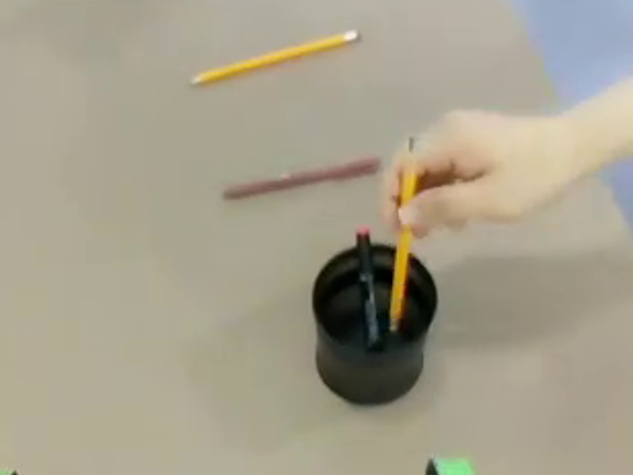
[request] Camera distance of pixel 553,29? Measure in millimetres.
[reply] 2140 millimetres.
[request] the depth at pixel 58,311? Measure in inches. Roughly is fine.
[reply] 24 inches.
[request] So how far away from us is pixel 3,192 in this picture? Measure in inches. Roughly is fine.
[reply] 27 inches.
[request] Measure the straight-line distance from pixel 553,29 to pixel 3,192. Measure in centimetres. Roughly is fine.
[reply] 188 centimetres.
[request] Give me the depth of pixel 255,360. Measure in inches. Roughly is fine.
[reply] 23 inches.
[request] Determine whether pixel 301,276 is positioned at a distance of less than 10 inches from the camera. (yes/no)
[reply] No.
